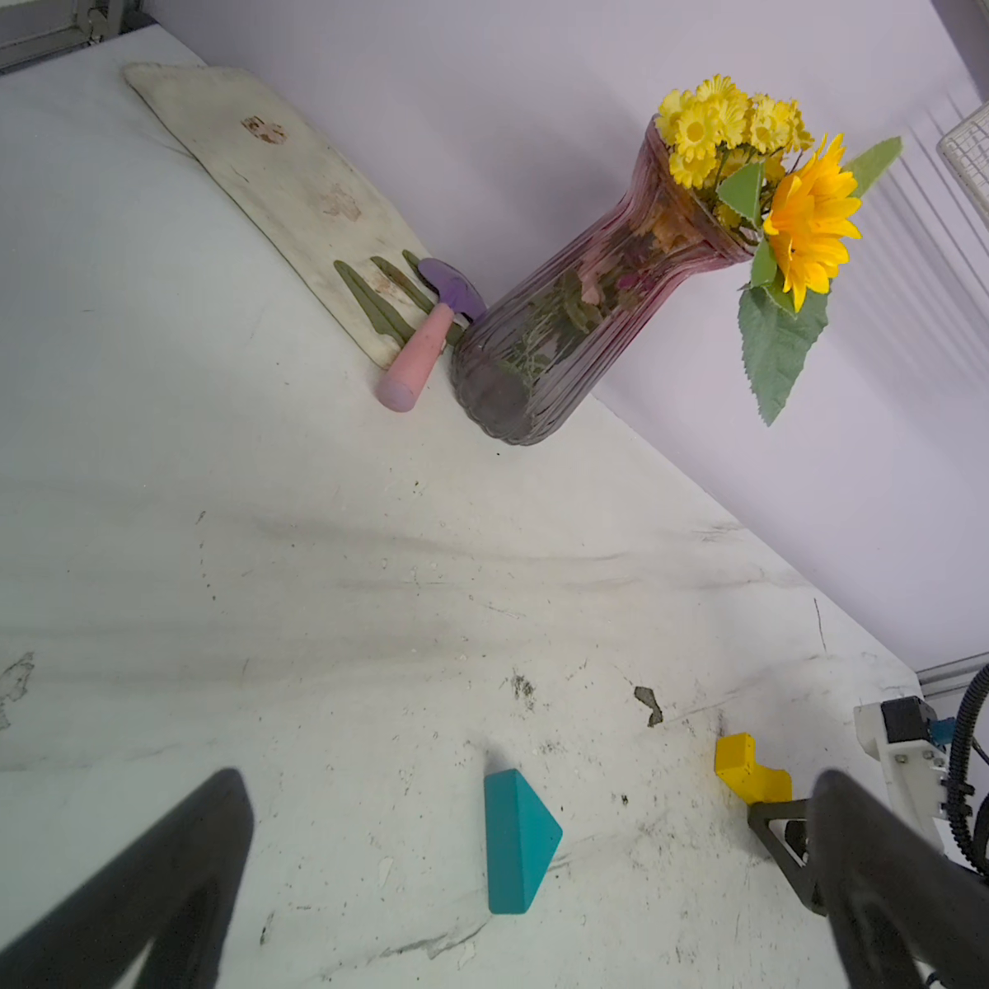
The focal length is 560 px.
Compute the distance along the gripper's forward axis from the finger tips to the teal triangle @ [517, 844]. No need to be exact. about 11 centimetres
